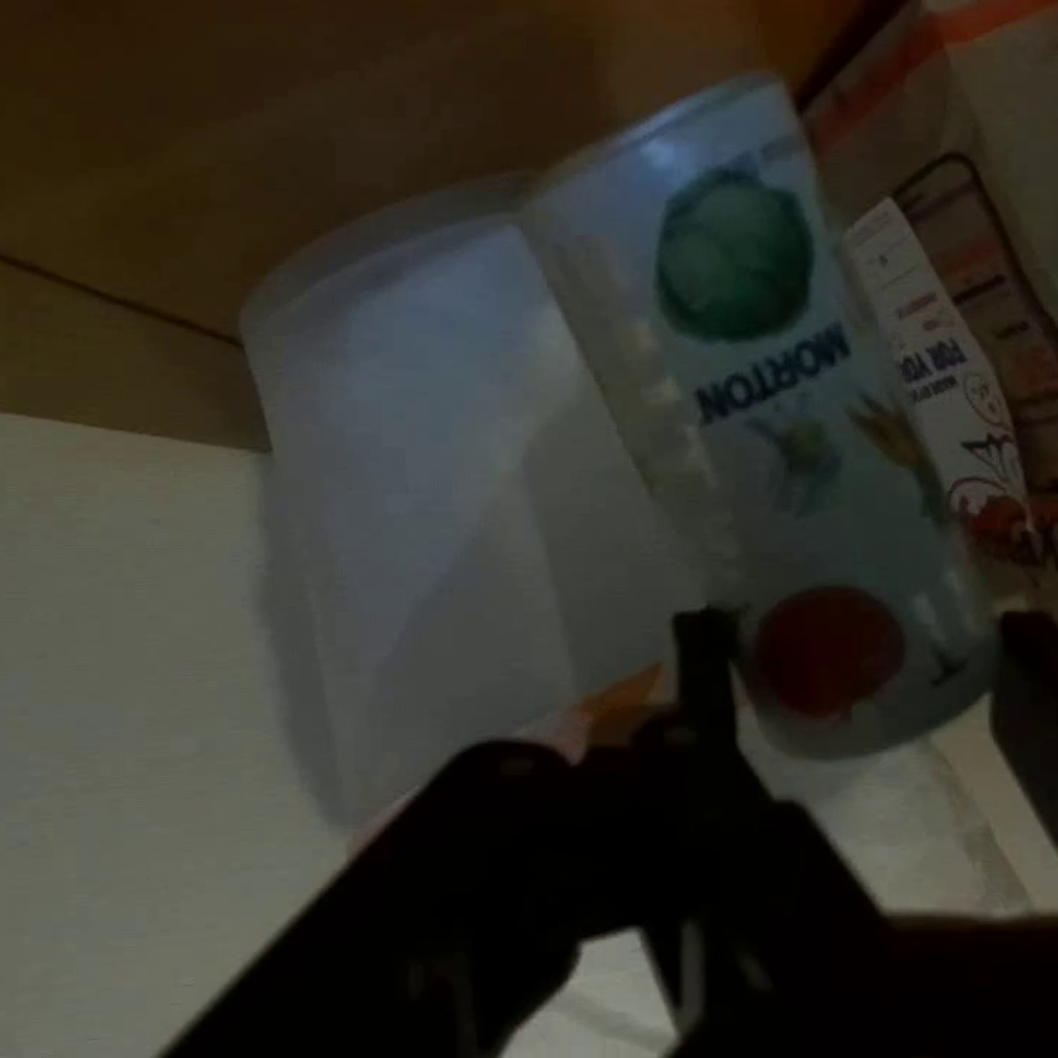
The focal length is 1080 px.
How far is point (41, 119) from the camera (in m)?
0.226
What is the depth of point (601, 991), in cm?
30.9
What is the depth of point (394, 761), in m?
0.338
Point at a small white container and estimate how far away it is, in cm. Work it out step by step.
Location: (776, 426)
Edge pixels: (636, 125), (919, 736)
Span in the image = √((919 - 636)² + (736 - 125)²) = 673 px
Real span ≈ 9.2 cm
Depth = focal length × real span / span in the image = 1080 × 9.2 / 673 = 14.8 cm
